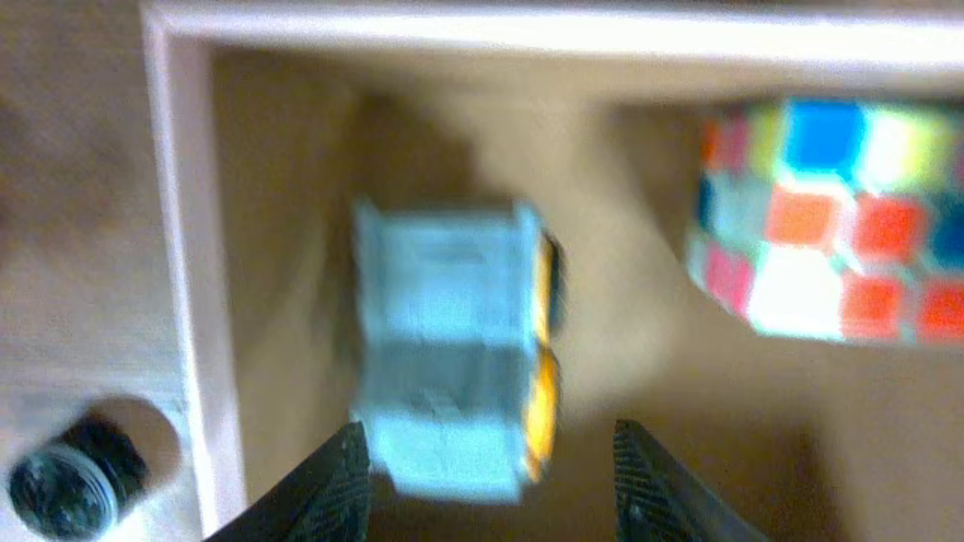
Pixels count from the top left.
left/right distance from the fingertips to the colour cube near (x=824, y=247)
For the colour cube near (x=824, y=247): 0.087m right.
How far must the end effector move forward until its tips are level with the colour cube near (x=824, y=247)?
Approx. 0.042m.
Looking at the wrist feed, should the fingers be moved up or down to point at the colour cube near (x=824, y=247)?
It has to go up to point at the colour cube near (x=824, y=247).
